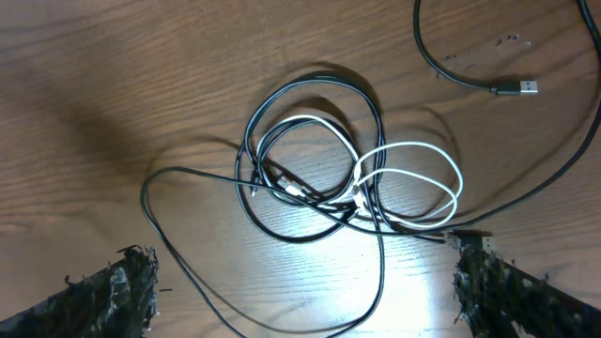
Is the gap between the camera and the spot at x=86, y=118 smaller than 150 mm? (Y/N)
=> N
how far between the spot at x=399, y=43 and the spot at x=177, y=79
In mm, please. Number only.
=> 227
i need the depth for the spot at x=399, y=43
In mm, please. Number only.
=> 277
What is the depth value of the spot at x=69, y=134, in mm? Number only.
=> 367
Is the camera more than 400 mm away from the spot at x=407, y=16? (Y/N)
=> N
